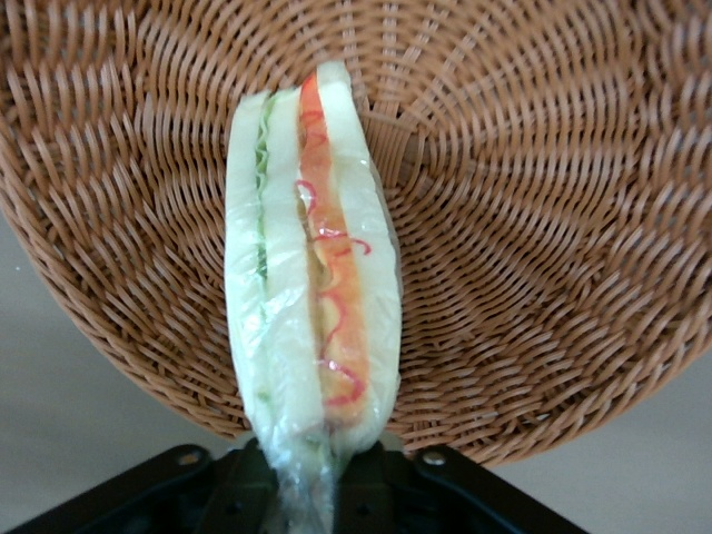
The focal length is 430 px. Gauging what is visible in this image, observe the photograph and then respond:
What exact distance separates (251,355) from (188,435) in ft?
0.673

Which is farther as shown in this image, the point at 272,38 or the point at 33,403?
the point at 33,403

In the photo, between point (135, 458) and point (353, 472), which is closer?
point (353, 472)

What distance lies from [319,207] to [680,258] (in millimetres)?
141

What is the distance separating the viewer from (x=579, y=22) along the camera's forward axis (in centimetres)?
16.4

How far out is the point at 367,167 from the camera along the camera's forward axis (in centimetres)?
13.7

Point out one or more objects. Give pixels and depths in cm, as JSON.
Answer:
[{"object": "wrapped wedge", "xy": [313, 277], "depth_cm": 12.1}, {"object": "wicker weave", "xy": [534, 223], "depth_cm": 19.5}]

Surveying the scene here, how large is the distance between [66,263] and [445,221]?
16.6 centimetres

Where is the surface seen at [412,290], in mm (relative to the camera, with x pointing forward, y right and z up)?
(214, 26, -9)

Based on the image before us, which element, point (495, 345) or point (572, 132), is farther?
point (495, 345)

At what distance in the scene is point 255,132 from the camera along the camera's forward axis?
14.5cm

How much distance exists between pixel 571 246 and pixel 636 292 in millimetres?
32

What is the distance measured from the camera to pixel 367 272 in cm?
12.3

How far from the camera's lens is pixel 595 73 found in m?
0.170

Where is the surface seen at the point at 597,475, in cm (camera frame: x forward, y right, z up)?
(26.7, 14.9, -12.6)

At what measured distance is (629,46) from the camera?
0.538 ft

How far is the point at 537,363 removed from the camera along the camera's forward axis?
0.198 meters

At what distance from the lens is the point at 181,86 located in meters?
0.183
